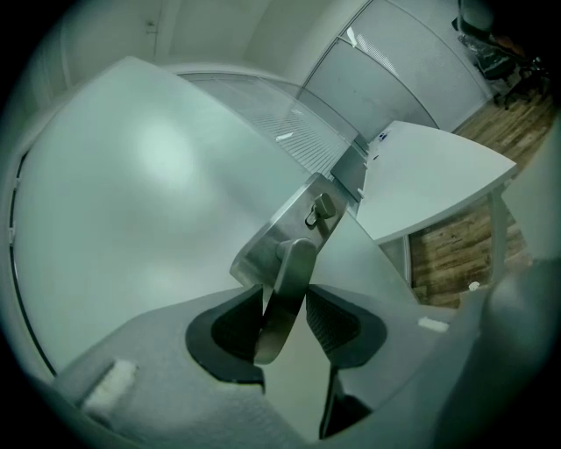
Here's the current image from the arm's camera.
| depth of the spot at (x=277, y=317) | 82 mm |
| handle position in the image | (x=296, y=263) |
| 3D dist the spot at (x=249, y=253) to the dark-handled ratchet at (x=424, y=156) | not found |
